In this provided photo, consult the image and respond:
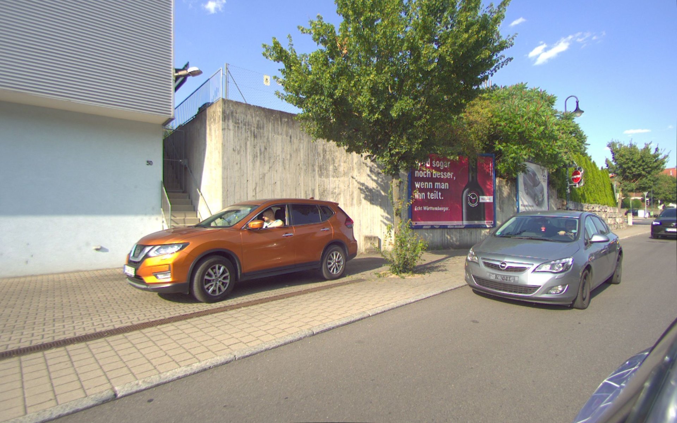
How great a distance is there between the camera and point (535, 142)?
12.6 metres

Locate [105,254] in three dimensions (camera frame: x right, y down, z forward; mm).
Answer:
(-6117, 1210, 9362)

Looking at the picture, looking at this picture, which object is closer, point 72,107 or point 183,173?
point 72,107

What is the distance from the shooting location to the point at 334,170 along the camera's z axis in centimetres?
1173

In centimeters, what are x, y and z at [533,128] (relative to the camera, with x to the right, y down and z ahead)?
(668, -254, 1172)

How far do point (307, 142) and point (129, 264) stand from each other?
22.5 feet

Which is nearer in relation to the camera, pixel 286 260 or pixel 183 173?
pixel 286 260

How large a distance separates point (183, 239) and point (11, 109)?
6734 millimetres

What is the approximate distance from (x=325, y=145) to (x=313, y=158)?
654mm

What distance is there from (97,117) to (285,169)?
16.9ft

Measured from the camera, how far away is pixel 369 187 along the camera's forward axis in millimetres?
12083

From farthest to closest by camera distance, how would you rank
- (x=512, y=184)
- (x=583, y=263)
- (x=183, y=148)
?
(x=512, y=184) → (x=183, y=148) → (x=583, y=263)

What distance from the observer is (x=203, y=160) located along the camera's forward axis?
10561 millimetres

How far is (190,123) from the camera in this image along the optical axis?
454 inches

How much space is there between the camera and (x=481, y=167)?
43.8 feet

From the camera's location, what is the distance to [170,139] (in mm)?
13199

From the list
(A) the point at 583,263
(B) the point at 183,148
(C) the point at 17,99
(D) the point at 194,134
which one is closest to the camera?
(A) the point at 583,263

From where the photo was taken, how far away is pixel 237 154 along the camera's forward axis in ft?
31.8

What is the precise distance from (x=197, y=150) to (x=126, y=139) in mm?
1930

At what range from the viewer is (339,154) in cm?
1179

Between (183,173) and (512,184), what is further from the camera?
(512,184)

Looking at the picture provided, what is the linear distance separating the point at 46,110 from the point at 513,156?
1473cm

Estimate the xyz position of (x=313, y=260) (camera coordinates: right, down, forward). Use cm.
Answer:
(-40, 102, 693)
